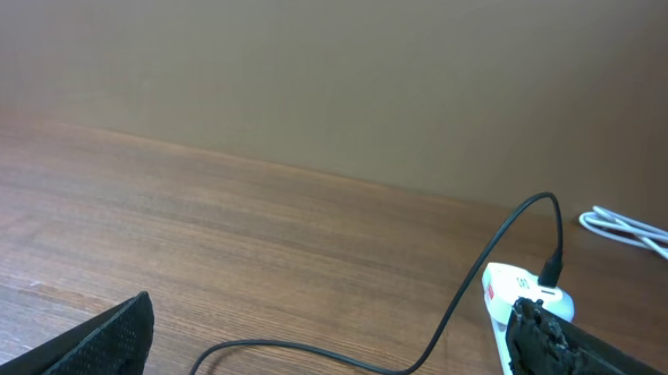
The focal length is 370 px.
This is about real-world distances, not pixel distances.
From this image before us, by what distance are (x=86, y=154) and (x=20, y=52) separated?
0.27 m

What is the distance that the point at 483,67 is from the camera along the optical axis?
0.53m

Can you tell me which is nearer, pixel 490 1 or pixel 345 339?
pixel 345 339

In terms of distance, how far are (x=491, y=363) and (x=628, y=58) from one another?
1.483 ft

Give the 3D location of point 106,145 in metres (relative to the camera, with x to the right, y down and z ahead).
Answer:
(-0.393, -0.072, 0.625)

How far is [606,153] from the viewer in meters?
0.55

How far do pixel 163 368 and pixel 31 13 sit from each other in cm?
68.2

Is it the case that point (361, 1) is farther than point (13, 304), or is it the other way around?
point (361, 1)

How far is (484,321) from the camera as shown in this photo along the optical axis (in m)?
0.37

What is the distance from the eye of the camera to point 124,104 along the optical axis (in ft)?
2.18

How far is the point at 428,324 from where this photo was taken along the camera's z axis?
351mm

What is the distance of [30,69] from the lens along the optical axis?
2.191 feet

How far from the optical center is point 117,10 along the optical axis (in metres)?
0.59

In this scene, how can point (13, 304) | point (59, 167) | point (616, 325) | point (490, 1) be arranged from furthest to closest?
1. point (59, 167)
2. point (490, 1)
3. point (616, 325)
4. point (13, 304)

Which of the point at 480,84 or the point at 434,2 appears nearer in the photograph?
the point at 434,2

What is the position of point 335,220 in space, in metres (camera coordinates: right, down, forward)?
(0.002, 0.045, 0.503)

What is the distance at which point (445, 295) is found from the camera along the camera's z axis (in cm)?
39.4

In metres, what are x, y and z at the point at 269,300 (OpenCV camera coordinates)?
(-0.062, 0.108, 0.353)

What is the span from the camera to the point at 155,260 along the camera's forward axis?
14.97 inches

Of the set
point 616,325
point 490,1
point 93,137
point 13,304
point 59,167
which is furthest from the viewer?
point 93,137

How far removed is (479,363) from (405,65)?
405 mm

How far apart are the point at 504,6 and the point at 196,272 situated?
0.51 meters

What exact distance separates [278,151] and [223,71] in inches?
6.26
